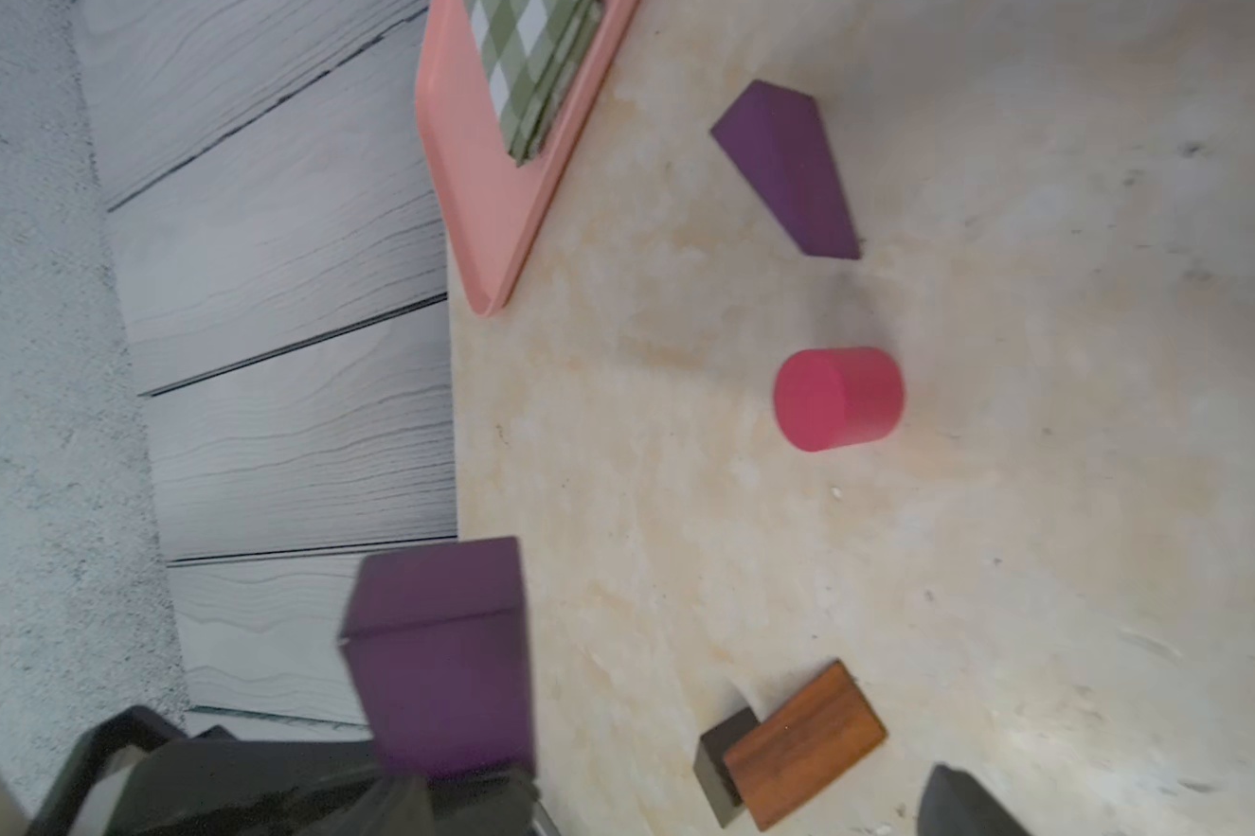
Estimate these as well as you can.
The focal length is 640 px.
- Estimate the actual length of the pink cylinder.
A) 6.6 cm
B) 4.1 cm
- B
- Depth reading at the pink cylinder?
A) 34.7 cm
B) 18.7 cm
C) 119.9 cm
D) 64.5 cm
- B
- Estimate the distance from the camera to the purple block at (x=790, y=150).
A) 11.9 cm
B) 20.2 cm
C) 7.0 cm
D) 4.1 cm
- B
